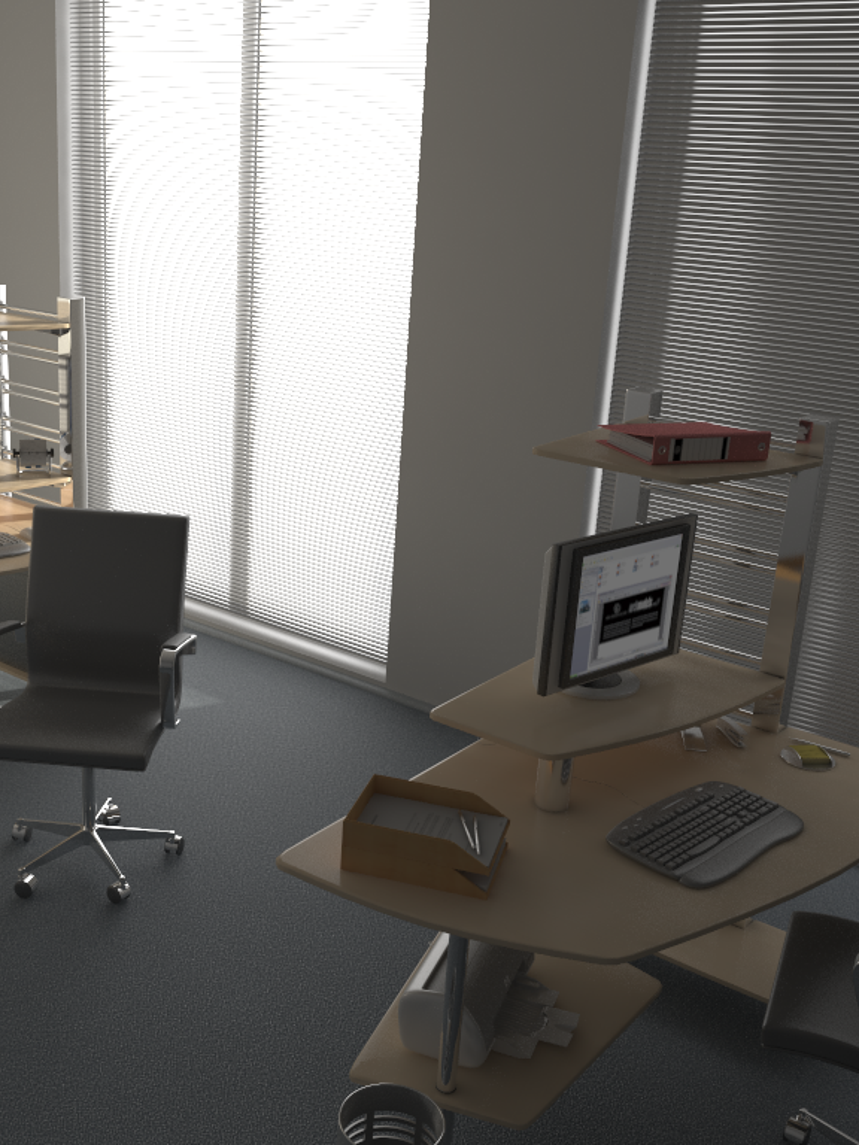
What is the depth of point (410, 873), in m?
2.76
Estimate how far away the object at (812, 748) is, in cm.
339.9
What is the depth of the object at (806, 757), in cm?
333.4
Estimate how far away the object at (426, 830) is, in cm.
277.0
